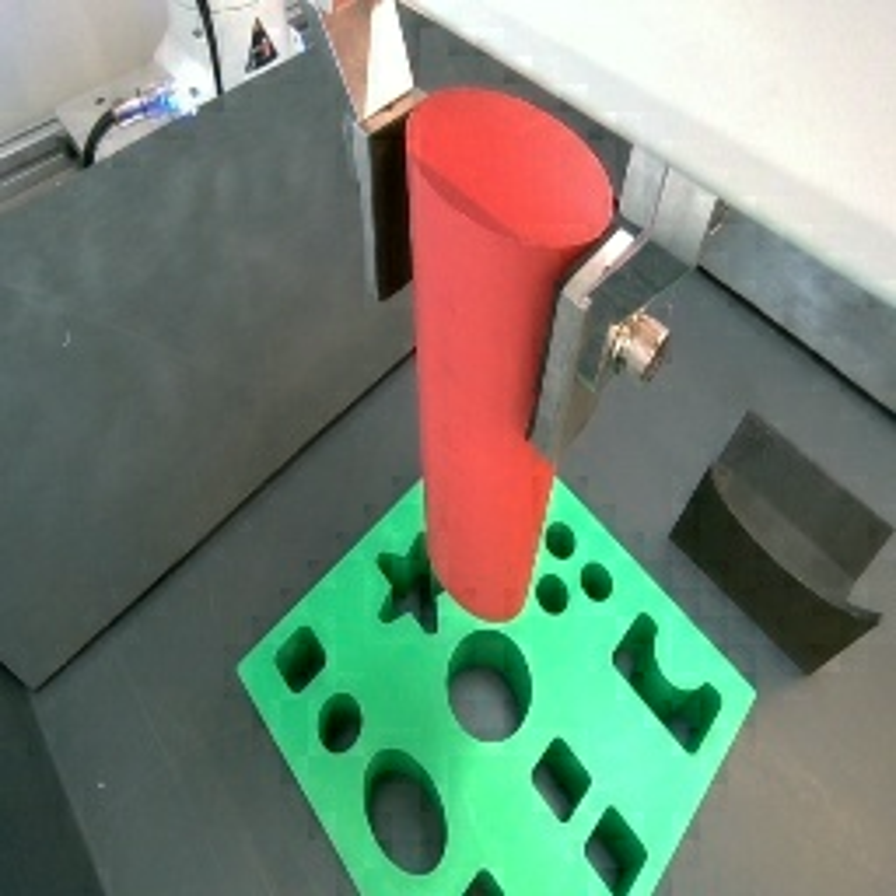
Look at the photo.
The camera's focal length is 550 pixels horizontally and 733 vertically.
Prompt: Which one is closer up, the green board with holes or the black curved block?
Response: green board with holes

